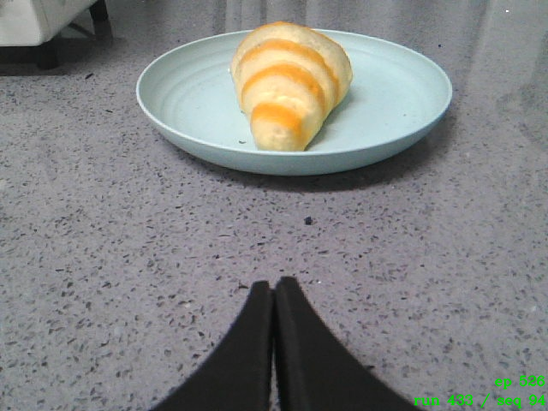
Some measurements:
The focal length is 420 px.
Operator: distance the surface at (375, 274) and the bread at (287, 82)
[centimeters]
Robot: 12.8cm.
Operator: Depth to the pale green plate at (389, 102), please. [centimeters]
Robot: 29.9cm.
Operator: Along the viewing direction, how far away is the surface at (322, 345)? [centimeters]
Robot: 7.9cm.
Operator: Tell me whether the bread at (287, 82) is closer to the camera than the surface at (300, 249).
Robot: No.
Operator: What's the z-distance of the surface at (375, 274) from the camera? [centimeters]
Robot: 17.9cm.
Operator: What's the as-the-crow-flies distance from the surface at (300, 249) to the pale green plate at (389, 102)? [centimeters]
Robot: 15.7cm.
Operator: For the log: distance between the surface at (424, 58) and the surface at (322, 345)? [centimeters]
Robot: 27.4cm.
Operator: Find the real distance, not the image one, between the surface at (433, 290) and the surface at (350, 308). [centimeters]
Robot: 3.6cm.
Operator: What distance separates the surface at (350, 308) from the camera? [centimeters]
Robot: 16.6cm.
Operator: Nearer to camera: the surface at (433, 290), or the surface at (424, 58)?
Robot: The surface at (433, 290).
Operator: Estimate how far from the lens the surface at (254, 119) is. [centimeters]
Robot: 24.7cm.
